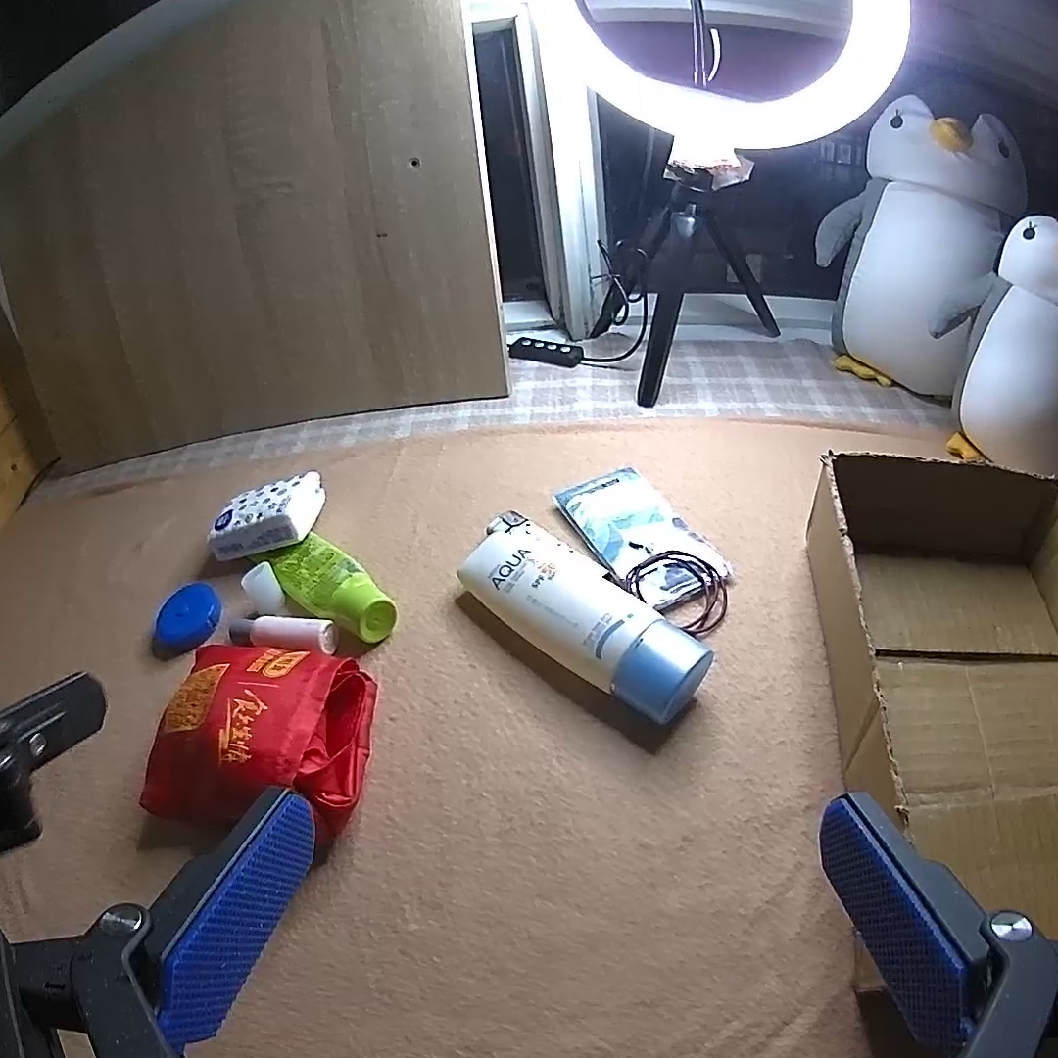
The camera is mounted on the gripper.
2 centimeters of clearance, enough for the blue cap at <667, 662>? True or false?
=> False.
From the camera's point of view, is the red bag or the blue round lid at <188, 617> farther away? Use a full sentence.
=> Of the blue round lid at <188, 617> and the red bag, the camera is farther from the blue round lid.
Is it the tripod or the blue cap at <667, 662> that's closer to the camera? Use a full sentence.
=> Comparing how far the tripod and the blue cap at <667, 662> are from the camera, the nearer is the blue cap.
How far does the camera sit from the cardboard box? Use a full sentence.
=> Seen from the camera, the cardboard box lies at a depth of 26.1 centimeters.
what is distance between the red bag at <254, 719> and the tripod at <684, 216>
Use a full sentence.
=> A string stretched from the red bag at <254, 719> to the tripod at <684, 216> would measure 44.9 centimeters.
